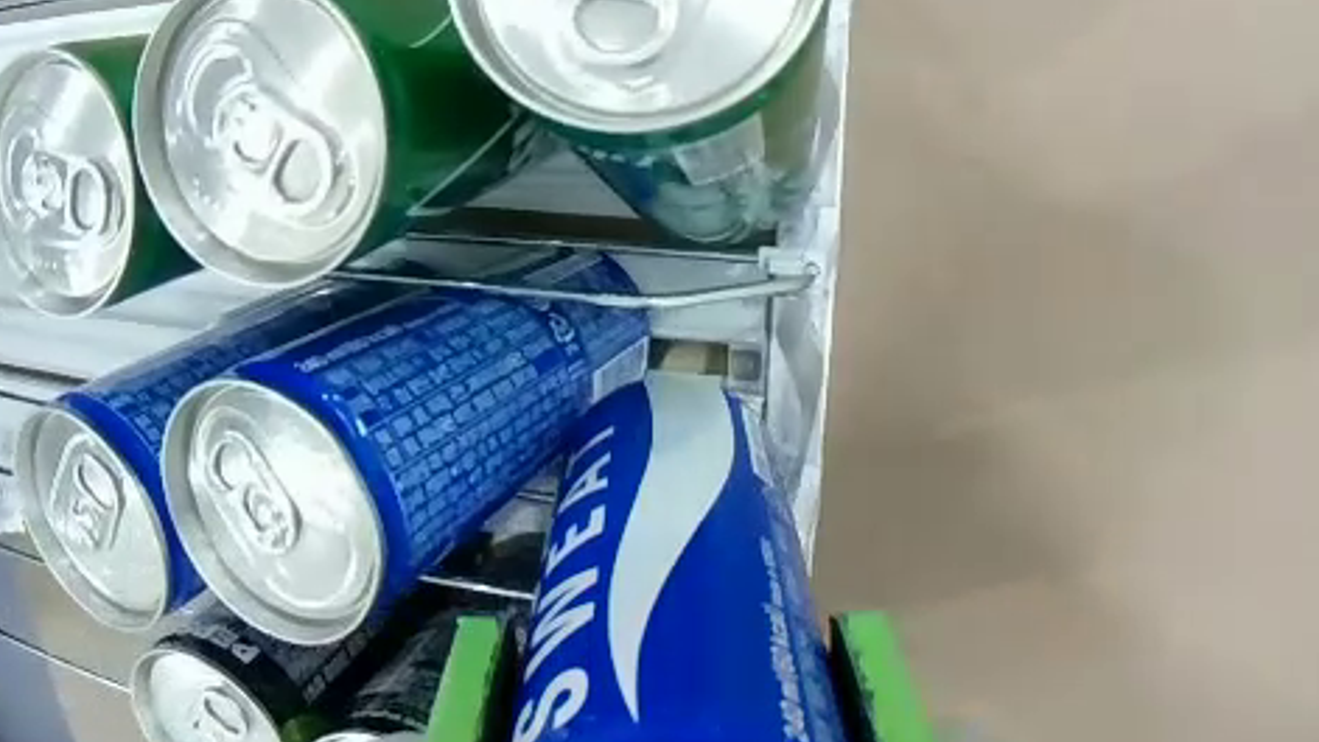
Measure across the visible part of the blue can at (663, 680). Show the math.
Actual span ≈ 4.3 cm
Endpoints: (516, 689), (830, 671)
Span in the image = sqrt((830 - 516)^2 + (689 - 671)^2) = 315 px
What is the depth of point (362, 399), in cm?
16.7
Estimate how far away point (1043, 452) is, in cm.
28.1
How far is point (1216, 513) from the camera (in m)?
0.273
